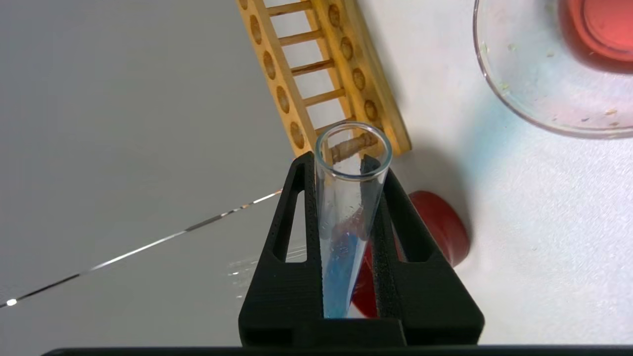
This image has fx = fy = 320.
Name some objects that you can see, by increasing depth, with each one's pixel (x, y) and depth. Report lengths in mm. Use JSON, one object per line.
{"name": "red round container", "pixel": [600, 32], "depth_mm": 134}
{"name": "clear glass bowl", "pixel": [528, 52], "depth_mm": 161}
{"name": "red cup", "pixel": [444, 225], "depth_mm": 239}
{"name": "wooden test tube rack", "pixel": [351, 60], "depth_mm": 274}

